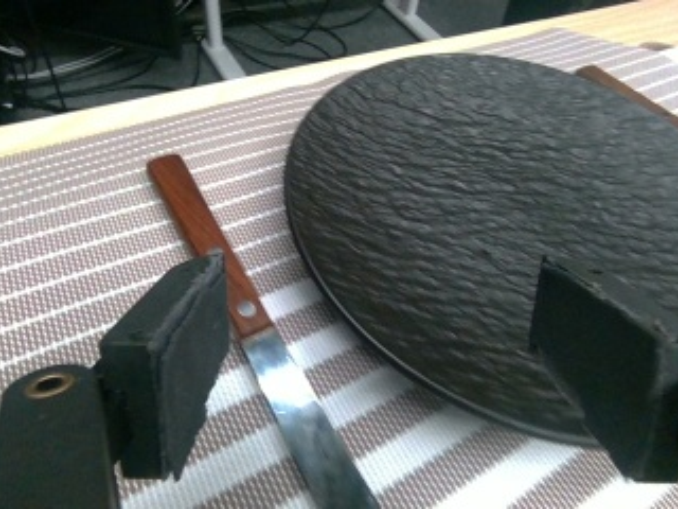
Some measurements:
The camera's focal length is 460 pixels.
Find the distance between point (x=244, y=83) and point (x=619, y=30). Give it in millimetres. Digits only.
338

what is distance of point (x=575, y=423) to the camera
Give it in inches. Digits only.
5.3

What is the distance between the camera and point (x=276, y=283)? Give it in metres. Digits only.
0.180

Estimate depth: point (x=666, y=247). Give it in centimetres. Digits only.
19.8

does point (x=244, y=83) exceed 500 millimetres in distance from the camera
no

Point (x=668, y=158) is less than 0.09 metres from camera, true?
no

